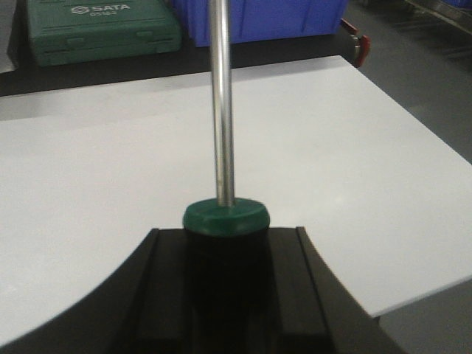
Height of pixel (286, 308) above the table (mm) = 417
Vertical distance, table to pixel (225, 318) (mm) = 391
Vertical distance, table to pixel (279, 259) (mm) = 407
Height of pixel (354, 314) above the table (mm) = 416
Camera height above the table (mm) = 486
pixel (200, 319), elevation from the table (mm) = 396
